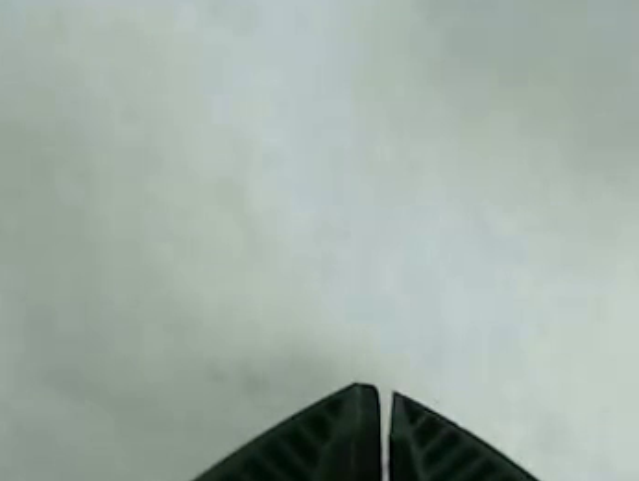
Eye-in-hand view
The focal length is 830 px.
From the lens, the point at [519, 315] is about 5.3 inches away.
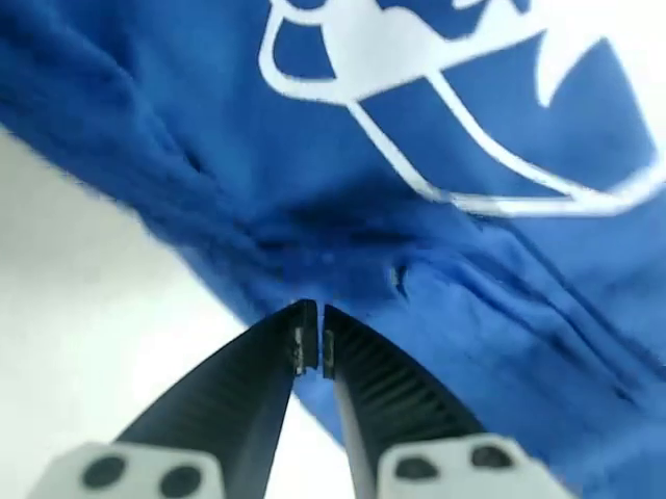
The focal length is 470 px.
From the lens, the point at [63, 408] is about 6.4 inches away.
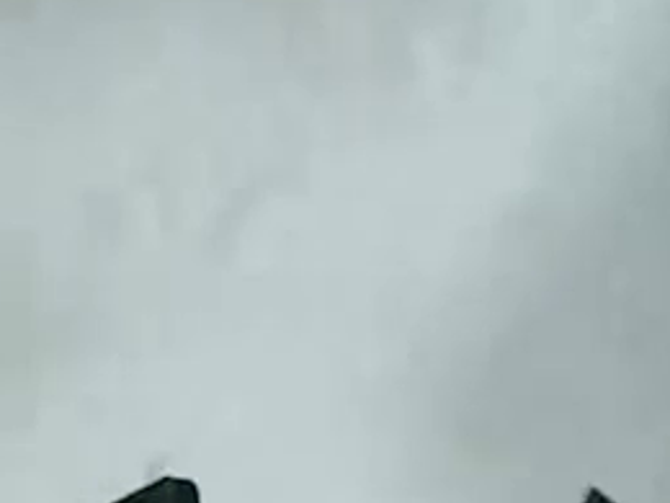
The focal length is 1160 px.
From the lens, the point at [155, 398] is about 7.7 inches away.
